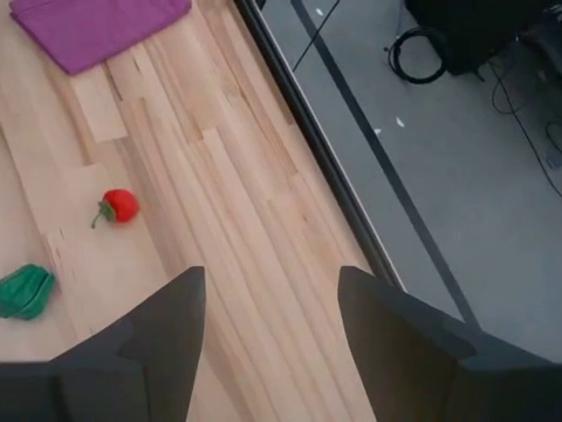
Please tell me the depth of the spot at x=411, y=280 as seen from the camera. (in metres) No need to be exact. 1.73
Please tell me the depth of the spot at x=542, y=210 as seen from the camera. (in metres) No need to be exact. 2.30
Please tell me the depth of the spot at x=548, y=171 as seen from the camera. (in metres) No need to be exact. 2.45
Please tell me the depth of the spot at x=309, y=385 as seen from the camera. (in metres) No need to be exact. 0.48
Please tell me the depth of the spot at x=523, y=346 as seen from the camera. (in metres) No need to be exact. 1.91
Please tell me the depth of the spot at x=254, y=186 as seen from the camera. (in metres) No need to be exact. 0.53
